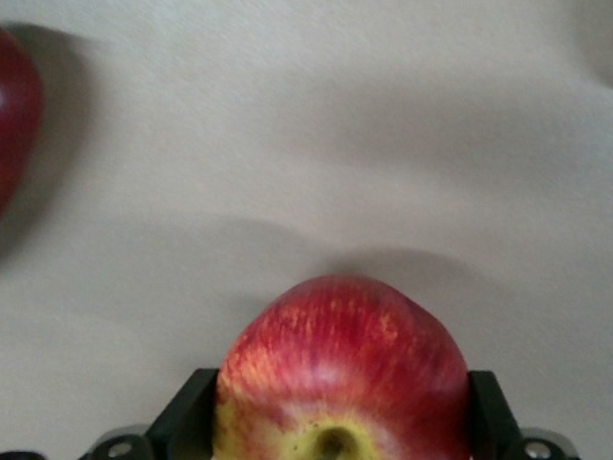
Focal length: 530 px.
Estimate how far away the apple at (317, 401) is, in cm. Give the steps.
Real size ≈ 6.6 cm
Edge pixels: (215, 401), (467, 401)
Size in the image = 467 − 215 = 252 px
Depth = focal length × real size / size in the image = 530 × 6.6 / 252 = 13.9 cm
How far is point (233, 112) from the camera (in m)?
0.194
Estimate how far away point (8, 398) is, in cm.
22.3
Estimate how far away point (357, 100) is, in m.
0.192
